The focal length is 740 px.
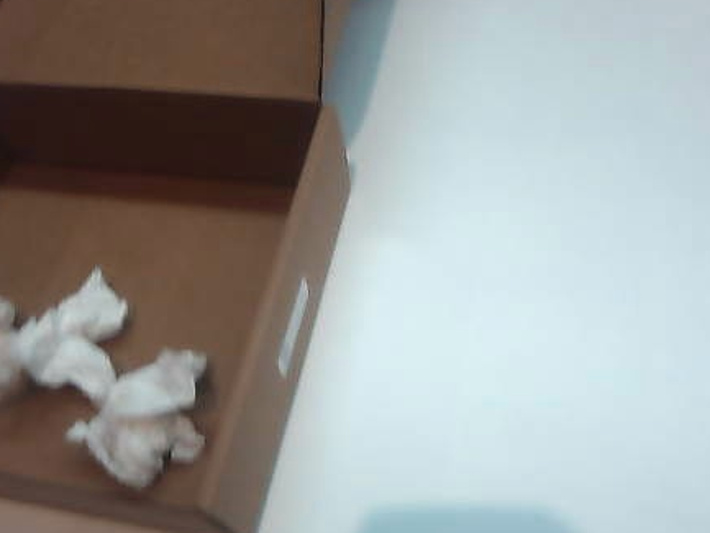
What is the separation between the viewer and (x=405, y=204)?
0.364 m

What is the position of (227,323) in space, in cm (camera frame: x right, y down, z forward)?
(-5.9, 2.7, 34.3)

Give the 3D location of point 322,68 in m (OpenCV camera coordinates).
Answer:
(-0.014, -0.084, 0.321)

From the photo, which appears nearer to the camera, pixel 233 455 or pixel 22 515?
pixel 233 455

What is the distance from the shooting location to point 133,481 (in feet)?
0.961

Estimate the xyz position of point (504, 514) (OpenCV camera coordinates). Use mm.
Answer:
(57, 95, 283)

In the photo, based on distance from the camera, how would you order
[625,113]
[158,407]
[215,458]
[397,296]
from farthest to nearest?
[625,113], [397,296], [158,407], [215,458]

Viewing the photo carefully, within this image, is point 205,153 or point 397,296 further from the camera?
point 205,153

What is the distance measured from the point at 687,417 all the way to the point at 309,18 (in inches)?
9.30

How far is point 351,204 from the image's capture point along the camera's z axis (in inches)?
14.53

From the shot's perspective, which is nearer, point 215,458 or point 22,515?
point 215,458

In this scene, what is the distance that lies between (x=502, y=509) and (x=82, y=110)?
0.268m

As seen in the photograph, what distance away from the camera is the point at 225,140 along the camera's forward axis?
0.361 meters

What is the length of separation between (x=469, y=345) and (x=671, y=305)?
84 millimetres

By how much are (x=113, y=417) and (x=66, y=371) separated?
4.3 cm

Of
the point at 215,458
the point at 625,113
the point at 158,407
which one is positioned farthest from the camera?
the point at 625,113

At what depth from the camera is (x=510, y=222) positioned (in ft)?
1.146

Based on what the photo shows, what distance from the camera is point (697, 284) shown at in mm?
319

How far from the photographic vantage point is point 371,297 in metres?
0.341

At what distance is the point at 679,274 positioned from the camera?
0.322 m

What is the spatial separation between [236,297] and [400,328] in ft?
0.261

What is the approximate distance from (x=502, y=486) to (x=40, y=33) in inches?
12.14

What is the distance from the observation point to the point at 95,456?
31.9 cm
